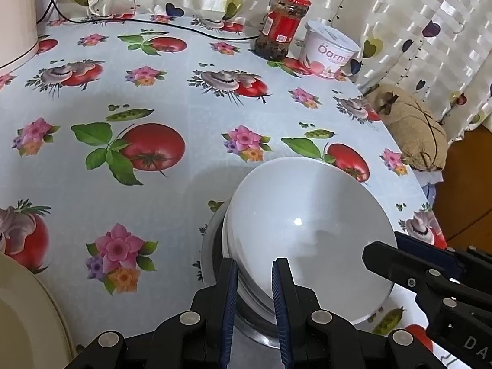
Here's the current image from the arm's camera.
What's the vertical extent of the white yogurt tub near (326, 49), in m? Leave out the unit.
0.08
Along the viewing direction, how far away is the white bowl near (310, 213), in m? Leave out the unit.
0.19
